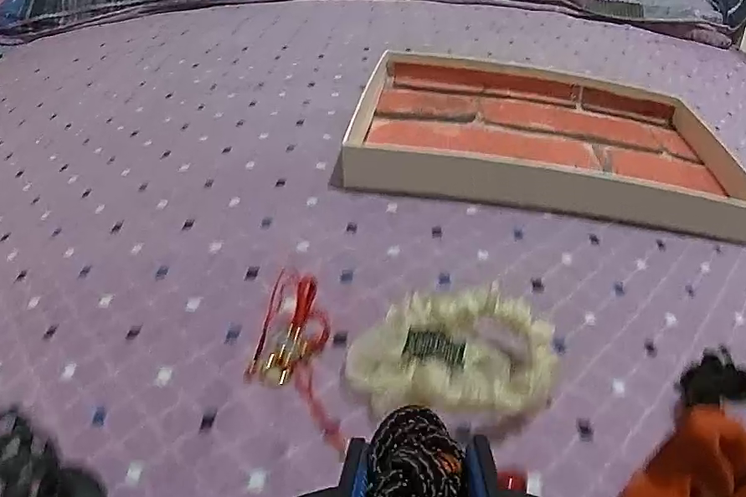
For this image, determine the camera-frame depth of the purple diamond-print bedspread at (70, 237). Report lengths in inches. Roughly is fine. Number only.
11
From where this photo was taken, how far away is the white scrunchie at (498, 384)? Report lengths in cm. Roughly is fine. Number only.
20
